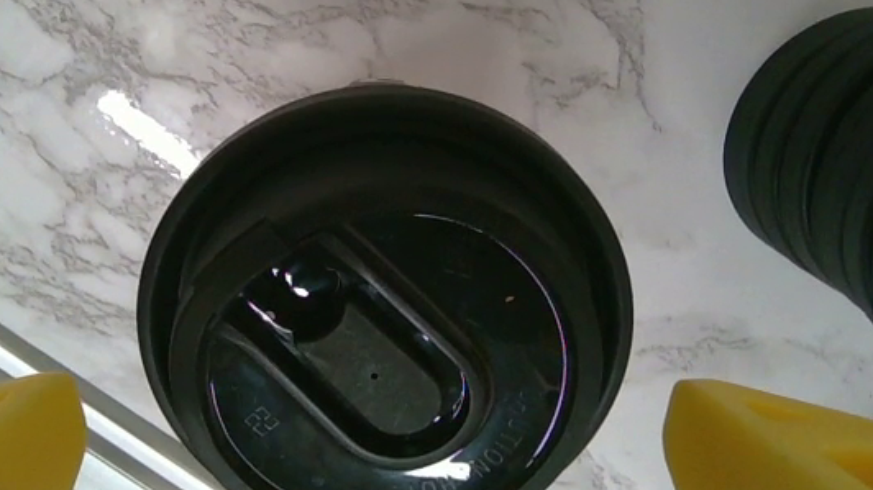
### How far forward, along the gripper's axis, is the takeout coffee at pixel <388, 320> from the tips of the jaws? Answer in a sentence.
The fingertips would come level with the takeout coffee at pixel <388, 320> after a forward move of 1 cm.

